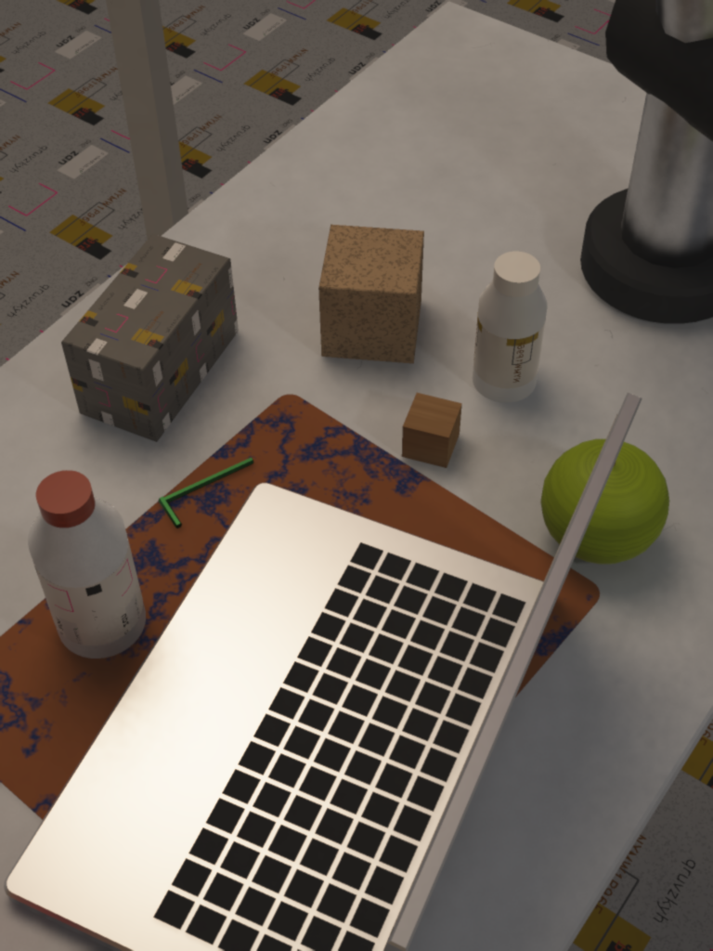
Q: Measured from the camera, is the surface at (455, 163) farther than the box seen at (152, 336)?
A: yes
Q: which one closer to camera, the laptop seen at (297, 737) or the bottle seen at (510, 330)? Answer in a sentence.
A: Weighing the laptop seen at (297, 737) against the bottle seen at (510, 330) for camera distance, the nearer is the laptop.
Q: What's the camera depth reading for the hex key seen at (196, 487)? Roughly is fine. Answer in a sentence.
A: The camera is separated from the hex key seen at (196, 487) by 34 inches.
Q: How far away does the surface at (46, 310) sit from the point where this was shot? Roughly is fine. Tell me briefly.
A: The surface at (46, 310) is at a depth of 92 inches.
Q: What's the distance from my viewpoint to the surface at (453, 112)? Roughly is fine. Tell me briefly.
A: The surface at (453, 112) sits 45 inches from the camera.
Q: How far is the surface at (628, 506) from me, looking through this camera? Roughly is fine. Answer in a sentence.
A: Along the camera's viewing axis, the surface at (628, 506) is 31 inches out.
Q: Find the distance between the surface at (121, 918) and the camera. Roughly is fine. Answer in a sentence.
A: From the lens, the surface at (121, 918) is about 27 inches away.
